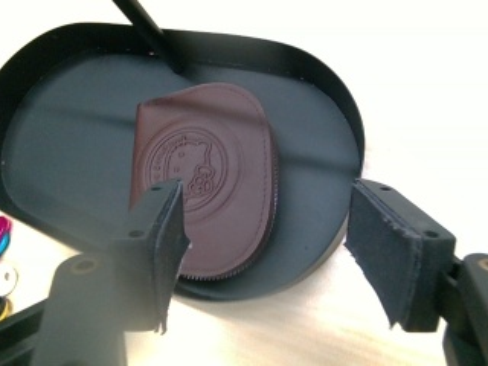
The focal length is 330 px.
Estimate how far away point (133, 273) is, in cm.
7.2
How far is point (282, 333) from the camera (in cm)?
16.9
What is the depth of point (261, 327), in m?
0.173
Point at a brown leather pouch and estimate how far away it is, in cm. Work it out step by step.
Position in the image: (205, 144)
Endpoints: (204, 84), (204, 278)
Apparent span = 278 − 84 = 194 px
True span ≈ 10.8 cm
Depth = focal length × true span ÷ apparent span = 330 × 10.8 ÷ 194 = 18.4 cm
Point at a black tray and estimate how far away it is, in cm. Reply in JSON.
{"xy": [51, 136], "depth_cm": 26.7}
